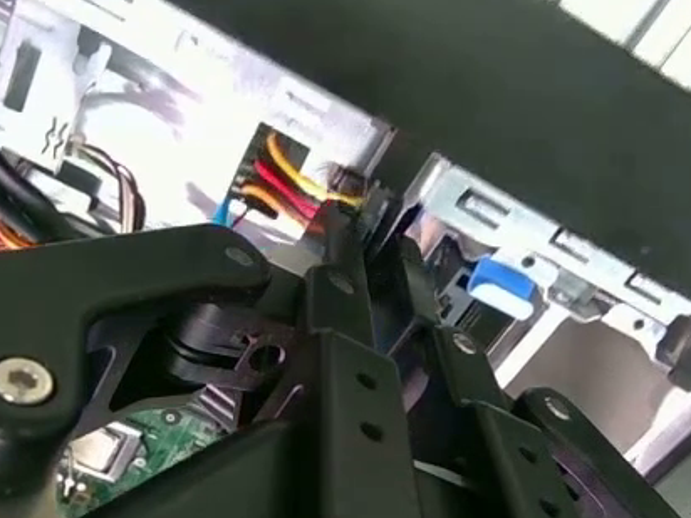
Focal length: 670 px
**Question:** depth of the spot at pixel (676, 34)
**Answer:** ~304 millimetres

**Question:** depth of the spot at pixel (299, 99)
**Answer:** ~139 millimetres

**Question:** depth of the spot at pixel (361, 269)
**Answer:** ~141 millimetres

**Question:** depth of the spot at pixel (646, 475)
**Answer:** ~185 millimetres

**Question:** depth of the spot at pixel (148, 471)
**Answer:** ~390 millimetres

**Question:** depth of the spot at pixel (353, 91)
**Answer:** ~137 millimetres

